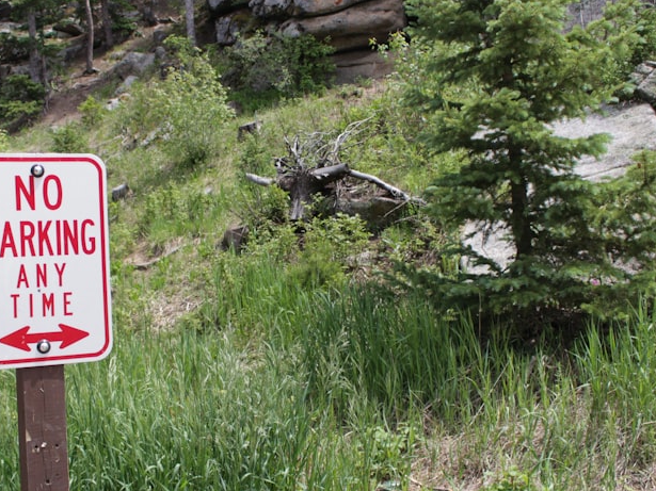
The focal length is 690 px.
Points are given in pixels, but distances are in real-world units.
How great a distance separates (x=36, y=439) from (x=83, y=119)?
18866mm

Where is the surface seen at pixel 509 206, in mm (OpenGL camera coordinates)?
(1265, 279, -4937)

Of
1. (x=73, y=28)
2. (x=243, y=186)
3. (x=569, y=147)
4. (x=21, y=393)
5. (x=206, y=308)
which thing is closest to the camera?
(x=21, y=393)

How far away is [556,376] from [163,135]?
11.6 m

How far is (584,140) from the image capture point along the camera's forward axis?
449 cm

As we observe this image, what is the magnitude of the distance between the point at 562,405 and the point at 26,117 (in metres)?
25.2

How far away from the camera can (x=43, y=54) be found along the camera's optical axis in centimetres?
2516

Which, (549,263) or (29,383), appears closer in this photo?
(29,383)

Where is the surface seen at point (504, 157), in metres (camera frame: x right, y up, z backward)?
(1.22, 0.62, -4.91)

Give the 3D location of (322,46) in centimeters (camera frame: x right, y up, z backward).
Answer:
(-15, 486, -1672)

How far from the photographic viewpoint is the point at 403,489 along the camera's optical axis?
12.7ft

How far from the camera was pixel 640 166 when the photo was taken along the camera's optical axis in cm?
458

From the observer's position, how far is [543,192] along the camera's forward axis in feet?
15.4

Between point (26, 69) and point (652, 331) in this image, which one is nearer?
point (652, 331)

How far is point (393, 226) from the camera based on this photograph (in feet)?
24.7

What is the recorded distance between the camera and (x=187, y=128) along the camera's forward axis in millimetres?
12927

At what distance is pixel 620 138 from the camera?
7.60m

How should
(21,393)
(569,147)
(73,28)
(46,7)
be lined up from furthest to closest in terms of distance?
(73,28) → (46,7) → (569,147) → (21,393)

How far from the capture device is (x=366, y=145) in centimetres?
971

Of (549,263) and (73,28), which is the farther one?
(73,28)

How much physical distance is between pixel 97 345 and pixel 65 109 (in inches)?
962

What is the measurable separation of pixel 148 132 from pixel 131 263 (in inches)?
287

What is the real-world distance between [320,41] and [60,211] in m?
15.5
